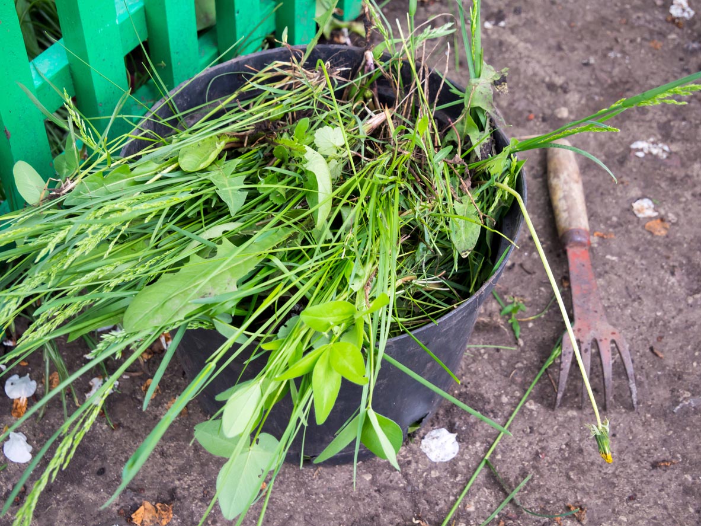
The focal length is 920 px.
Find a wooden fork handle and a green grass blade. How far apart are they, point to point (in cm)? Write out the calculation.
Wooden fork handle: pixel (567, 196), depth: about 94.0 cm
Green grass blade: pixel (444, 394), depth: about 59.2 cm
Offset in the image plane: about 22.1 cm
Depth offset = 94.0 - 59.2 = 34.8 cm
Total distance = sqrt(offset in the image plane^2 + depth offset^2) = sqrt(22.1^2 + 34.8^2) = 41.2 cm
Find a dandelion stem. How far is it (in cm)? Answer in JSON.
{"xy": [557, 296], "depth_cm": 63.8}
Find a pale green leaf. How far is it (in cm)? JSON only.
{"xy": [198, 283], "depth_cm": 58.5}
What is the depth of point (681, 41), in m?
1.184
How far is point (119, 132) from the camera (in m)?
0.817
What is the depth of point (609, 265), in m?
0.960
